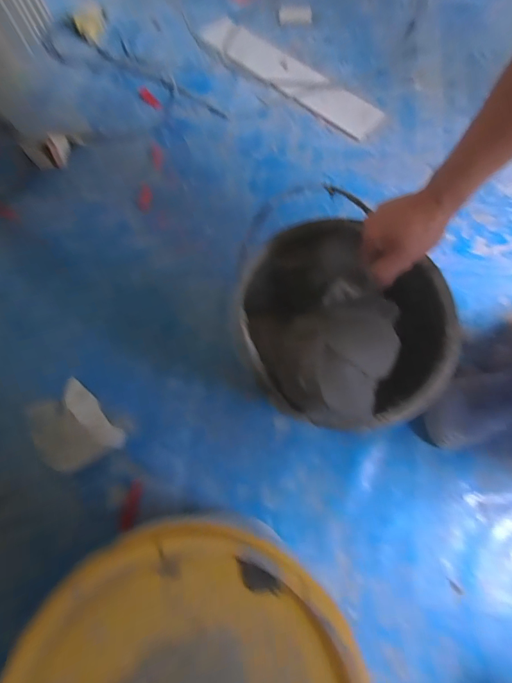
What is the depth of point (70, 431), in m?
0.68
